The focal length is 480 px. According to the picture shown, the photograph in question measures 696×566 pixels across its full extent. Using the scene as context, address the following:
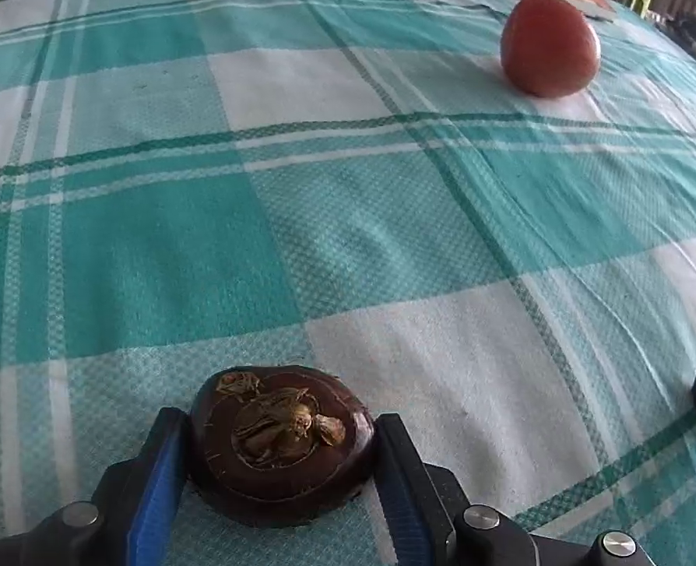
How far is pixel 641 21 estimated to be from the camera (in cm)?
56.2

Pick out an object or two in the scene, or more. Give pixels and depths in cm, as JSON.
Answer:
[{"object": "dried woody crown", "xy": [282, 456], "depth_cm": 9.7}]

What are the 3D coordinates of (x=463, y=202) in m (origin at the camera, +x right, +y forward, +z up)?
(0.048, 0.192, 0.033)

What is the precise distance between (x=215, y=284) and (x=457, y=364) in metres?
0.080

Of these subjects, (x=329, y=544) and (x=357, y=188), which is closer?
(x=329, y=544)

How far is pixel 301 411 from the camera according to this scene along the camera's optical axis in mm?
102

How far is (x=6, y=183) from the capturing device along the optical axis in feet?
0.514

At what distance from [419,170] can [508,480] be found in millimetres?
127

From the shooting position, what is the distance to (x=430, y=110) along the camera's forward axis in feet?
0.759

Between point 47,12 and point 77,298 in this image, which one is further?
point 47,12

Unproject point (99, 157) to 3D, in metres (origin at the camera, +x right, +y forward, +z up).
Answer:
(-0.100, 0.173, 0.053)

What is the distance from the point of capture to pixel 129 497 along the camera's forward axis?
0.073m

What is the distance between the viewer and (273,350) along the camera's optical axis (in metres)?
0.138

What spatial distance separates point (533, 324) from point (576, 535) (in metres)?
0.073

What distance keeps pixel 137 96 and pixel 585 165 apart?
23.5cm

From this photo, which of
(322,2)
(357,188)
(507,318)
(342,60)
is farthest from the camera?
(322,2)

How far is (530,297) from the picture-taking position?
16.8 cm

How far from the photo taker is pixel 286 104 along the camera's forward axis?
213mm
